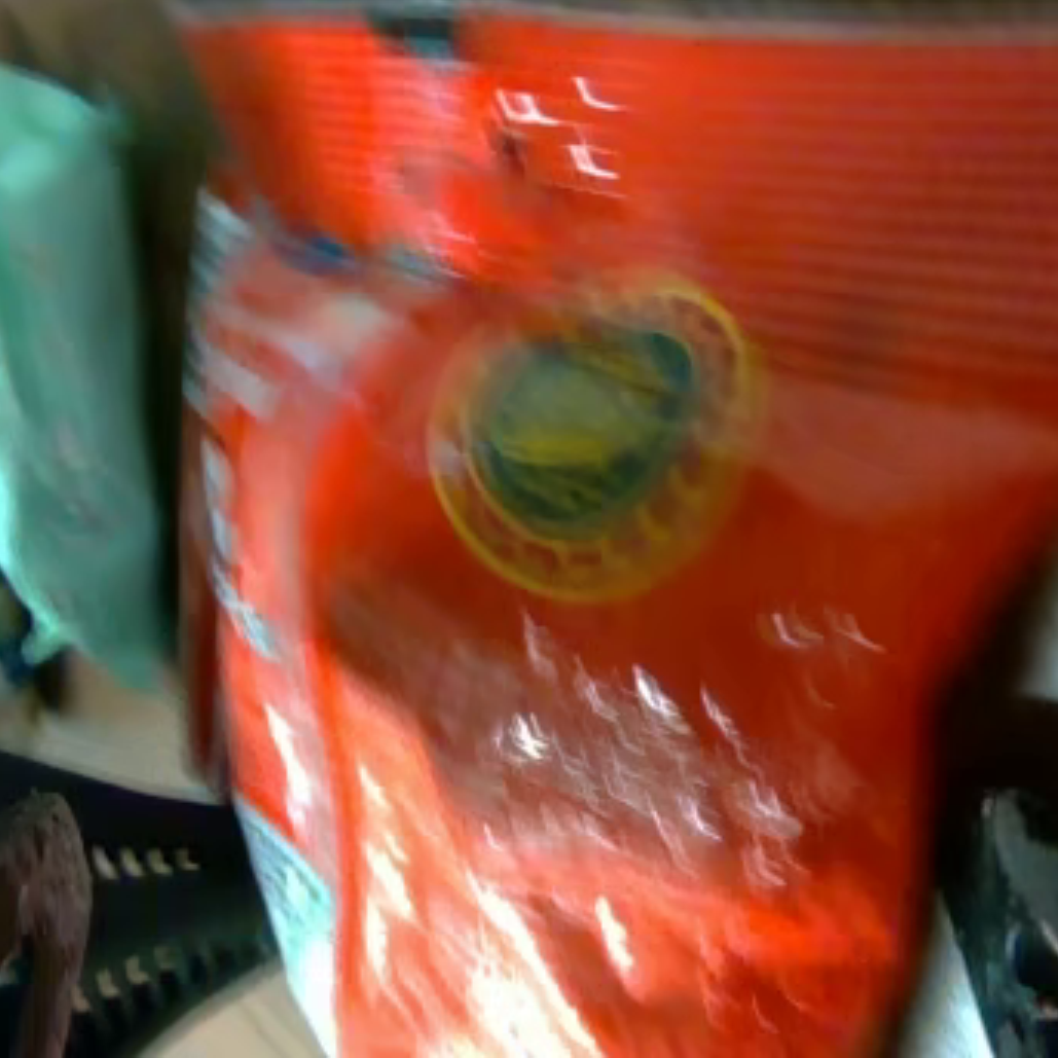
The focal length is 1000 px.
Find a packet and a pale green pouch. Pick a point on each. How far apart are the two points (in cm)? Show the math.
Packet: pixel (649, 504), depth ≈ 9.1 cm
Pale green pouch: pixel (20, 195), depth ≈ 18.1 cm
Gap in the image plane ≈ 11.5 cm
Depth gap = 18.1 - 9.1 = 9.0 cm
Distance = sqrt(gap in the image plane^2 + depth gap^2) = sqrt(11.5^2 + 9.0^2) = 14.6 cm
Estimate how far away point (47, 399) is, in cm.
20.2
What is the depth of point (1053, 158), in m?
0.077
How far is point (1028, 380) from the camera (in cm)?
8.1
